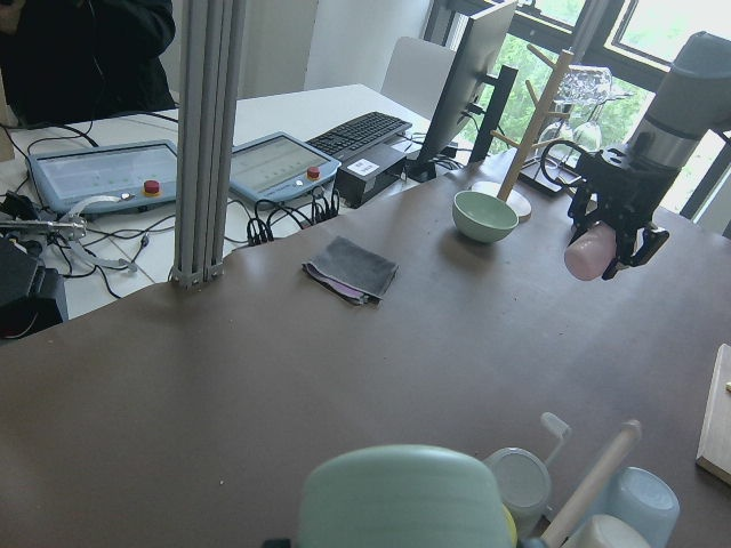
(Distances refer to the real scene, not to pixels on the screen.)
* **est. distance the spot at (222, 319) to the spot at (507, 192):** 0.73 m
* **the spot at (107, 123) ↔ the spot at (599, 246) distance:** 1.13 m
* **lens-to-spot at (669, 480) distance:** 0.69 m
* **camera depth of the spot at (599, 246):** 0.67 m
